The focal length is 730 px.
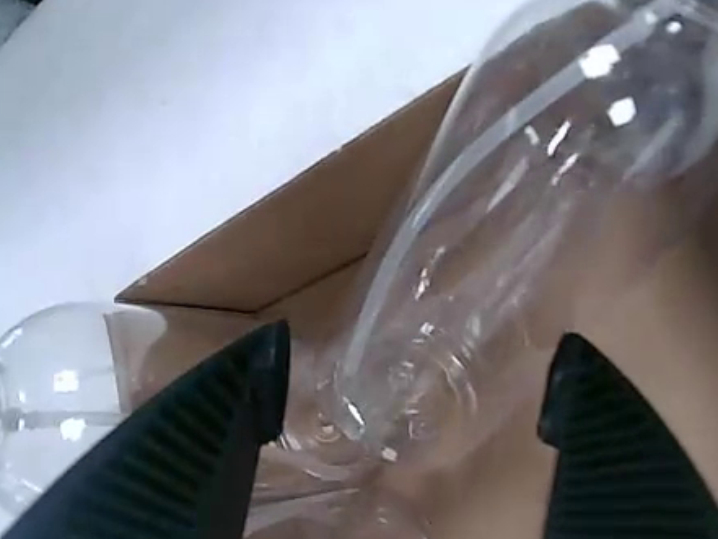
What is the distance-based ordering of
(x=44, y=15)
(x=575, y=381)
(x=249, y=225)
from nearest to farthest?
(x=575, y=381) < (x=249, y=225) < (x=44, y=15)

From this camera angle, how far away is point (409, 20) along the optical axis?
0.718 ft

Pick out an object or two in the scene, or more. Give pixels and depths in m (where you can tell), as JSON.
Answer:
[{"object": "box", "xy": [279, 246], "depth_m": 0.186}, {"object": "clear bottle", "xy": [539, 157]}]

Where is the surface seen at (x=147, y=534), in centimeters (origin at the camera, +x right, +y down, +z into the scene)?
(-2.6, 3.2, 8.9)

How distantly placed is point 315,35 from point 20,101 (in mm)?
181

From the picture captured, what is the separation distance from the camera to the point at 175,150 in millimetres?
278

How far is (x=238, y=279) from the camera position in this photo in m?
0.20

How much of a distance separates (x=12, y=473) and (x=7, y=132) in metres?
0.27

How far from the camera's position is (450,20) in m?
0.21

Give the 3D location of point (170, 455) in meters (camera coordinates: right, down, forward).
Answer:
(-0.026, 0.026, 0.102)

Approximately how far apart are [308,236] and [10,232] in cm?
21.0

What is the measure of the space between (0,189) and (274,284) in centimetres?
20.7

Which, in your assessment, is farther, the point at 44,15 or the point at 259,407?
the point at 44,15

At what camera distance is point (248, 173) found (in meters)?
0.25

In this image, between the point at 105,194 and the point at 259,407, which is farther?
the point at 105,194

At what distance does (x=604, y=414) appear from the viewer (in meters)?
0.11

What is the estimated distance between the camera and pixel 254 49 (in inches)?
10.20

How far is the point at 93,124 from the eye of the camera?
311mm
